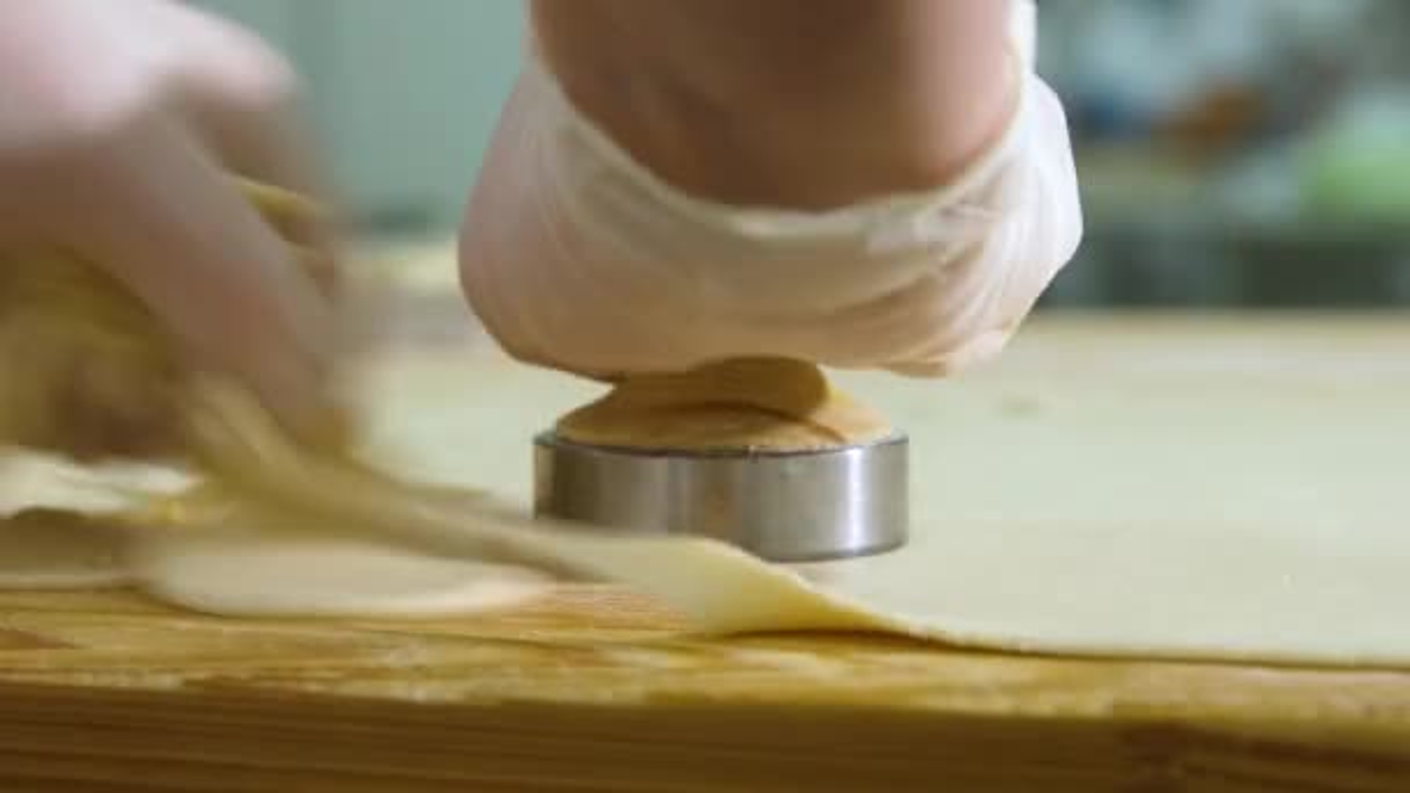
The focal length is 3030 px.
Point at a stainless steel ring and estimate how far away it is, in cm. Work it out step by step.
Location: (733, 497)
Edges: (534, 483), (905, 506)
Size in the image = √((905 − 534)² + (506 − 483)²) = 372 px
Real size ≈ 6.6 cm
Depth = focal length × real size / size in the image = 3030 × 6.6 / 372 = 53.8 cm
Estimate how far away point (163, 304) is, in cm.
51.8
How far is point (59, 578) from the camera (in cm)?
51.8
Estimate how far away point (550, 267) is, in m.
0.493
